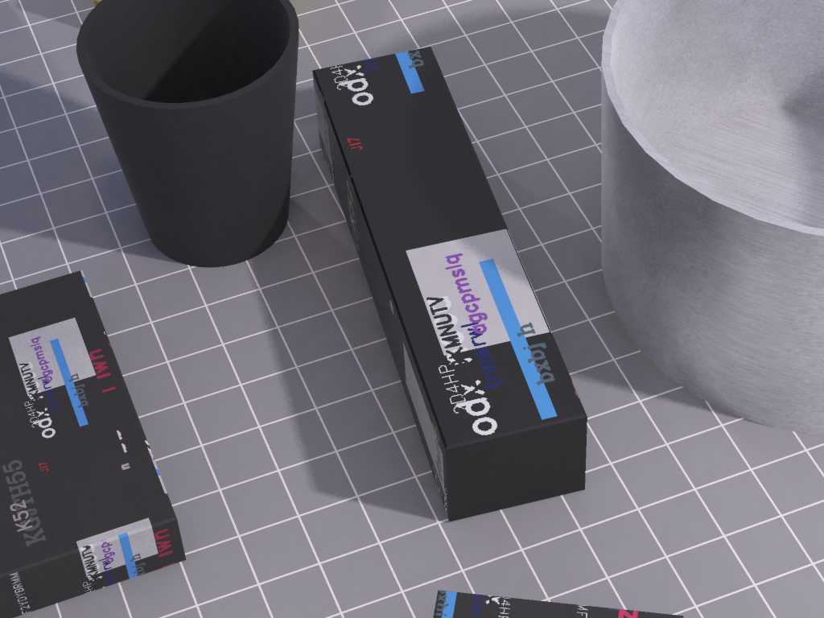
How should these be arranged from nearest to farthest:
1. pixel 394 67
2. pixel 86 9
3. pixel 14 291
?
pixel 14 291
pixel 394 67
pixel 86 9

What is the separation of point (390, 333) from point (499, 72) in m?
0.158

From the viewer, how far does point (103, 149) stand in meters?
0.764

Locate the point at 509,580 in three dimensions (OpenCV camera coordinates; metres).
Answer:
(0.031, 0.086, 0.617)

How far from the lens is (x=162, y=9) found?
2.304 ft

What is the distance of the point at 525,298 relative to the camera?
646 mm

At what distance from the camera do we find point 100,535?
0.607 metres

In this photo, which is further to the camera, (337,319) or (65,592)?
(337,319)

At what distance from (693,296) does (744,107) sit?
0.146m

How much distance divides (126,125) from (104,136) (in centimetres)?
11.1

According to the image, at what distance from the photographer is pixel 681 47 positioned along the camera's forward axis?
2.340ft

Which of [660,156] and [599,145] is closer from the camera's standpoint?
[660,156]

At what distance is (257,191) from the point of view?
0.692 meters

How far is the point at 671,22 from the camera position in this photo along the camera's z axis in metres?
0.700

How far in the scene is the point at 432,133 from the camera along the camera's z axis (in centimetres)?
70.4

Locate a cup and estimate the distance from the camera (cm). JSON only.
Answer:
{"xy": [206, 149], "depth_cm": 66.3}

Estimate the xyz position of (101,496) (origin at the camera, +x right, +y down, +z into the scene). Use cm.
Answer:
(-9.8, 5.9, 61.8)

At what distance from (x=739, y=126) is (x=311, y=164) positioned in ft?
0.542
